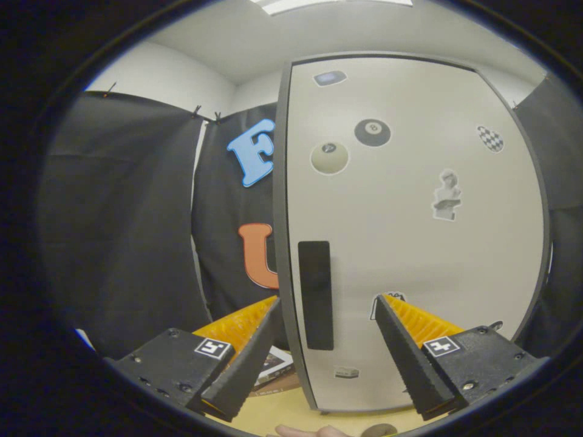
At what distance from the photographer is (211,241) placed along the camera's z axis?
895mm

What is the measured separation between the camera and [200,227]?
3.042 ft

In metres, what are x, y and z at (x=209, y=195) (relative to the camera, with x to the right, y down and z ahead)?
(-0.417, -0.134, 0.923)

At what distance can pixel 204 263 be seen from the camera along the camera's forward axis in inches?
35.55

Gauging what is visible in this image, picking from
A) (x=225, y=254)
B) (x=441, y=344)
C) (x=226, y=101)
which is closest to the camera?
(x=441, y=344)

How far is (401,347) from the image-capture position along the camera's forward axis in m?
0.069

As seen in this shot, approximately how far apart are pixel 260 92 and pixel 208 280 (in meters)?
1.638

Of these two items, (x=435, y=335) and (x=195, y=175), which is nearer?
(x=435, y=335)

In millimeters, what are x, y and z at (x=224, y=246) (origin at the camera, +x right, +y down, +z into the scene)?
(-316, 144, 867)

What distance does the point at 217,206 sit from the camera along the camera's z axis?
902 mm

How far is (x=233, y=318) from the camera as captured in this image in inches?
4.02

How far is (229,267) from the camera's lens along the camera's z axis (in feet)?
2.794

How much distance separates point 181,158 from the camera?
0.901 metres

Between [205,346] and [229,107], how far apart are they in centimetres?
190.0

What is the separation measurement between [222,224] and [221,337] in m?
0.851

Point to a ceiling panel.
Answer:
(333, 5)

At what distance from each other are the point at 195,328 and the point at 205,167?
997 millimetres

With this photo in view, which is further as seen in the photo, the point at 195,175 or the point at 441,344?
the point at 195,175
